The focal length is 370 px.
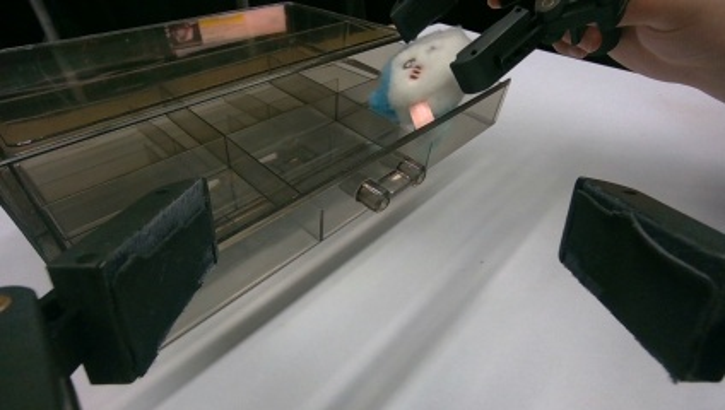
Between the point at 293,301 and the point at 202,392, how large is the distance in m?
0.061

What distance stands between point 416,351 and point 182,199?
0.492 feet

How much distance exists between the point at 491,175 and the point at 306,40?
0.191 meters

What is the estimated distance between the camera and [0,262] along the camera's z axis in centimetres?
22.1

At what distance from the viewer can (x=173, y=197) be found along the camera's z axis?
7.5 centimetres

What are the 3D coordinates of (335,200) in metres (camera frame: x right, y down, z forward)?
(-0.010, -0.002, 0.143)

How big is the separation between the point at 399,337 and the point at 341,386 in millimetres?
39

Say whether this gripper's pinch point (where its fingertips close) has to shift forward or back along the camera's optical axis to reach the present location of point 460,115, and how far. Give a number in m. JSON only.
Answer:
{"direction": "forward", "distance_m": 0.081}

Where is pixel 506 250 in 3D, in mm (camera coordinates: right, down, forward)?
(96, 30, 247)

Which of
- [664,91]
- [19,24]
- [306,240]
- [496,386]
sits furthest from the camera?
[19,24]

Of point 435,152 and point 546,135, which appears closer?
point 435,152

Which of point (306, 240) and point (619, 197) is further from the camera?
point (306, 240)

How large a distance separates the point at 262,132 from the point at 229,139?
21 millimetres

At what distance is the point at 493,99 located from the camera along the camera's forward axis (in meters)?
0.218

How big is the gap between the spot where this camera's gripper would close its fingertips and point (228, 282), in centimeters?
5.5

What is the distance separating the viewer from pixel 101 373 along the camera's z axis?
0.060 meters

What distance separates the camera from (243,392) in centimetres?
16.8

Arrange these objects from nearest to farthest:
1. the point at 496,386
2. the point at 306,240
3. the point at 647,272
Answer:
the point at 647,272 → the point at 306,240 → the point at 496,386

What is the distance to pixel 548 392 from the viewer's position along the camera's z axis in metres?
0.175

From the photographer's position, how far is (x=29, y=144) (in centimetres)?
13.3

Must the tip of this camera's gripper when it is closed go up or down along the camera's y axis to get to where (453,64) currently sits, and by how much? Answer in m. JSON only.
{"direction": "up", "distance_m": 0.070}

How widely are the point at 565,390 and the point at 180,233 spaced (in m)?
0.187

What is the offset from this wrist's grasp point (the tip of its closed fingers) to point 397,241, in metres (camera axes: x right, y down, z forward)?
(0.013, 0.022, 0.137)

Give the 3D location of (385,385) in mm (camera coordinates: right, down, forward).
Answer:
(11, 85, 174)

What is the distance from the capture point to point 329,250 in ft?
0.784

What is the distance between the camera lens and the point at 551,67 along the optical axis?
21.22 inches

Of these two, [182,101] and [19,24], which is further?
[19,24]
